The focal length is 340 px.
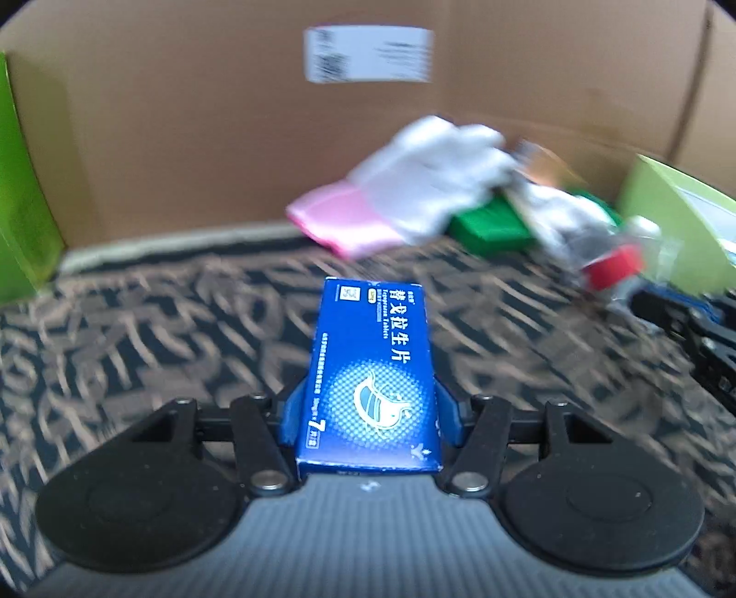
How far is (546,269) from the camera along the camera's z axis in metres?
0.235

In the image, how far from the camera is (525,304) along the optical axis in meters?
0.209

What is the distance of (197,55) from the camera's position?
148 mm

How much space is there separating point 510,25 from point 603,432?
9.89 inches

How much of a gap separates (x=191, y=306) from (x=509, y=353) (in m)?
0.187

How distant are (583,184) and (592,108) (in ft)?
0.268

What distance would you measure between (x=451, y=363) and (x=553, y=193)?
17.1 cm

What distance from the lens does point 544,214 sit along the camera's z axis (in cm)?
23.1

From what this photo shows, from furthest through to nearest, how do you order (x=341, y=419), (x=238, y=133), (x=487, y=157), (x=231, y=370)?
1. (x=487, y=157)
2. (x=238, y=133)
3. (x=231, y=370)
4. (x=341, y=419)

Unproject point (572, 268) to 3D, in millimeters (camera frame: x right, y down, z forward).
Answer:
(151, -25, 224)

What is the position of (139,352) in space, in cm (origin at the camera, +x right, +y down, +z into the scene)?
(-12.9, 2.9, 16.2)

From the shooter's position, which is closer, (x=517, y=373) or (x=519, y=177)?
(x=517, y=373)

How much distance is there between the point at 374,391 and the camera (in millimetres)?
104

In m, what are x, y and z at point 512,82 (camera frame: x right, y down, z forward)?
(0.107, -0.164, 0.204)

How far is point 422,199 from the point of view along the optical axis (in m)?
0.242

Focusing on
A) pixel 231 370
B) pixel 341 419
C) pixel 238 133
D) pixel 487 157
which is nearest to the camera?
pixel 341 419

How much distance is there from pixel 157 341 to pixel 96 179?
0.135 m

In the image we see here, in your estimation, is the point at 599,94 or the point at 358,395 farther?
the point at 599,94

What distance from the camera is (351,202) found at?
0.236 metres

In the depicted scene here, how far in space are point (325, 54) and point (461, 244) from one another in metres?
0.163

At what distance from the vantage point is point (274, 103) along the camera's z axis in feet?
0.612

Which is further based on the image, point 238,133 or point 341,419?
point 238,133

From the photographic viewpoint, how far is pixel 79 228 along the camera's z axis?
20.0 cm
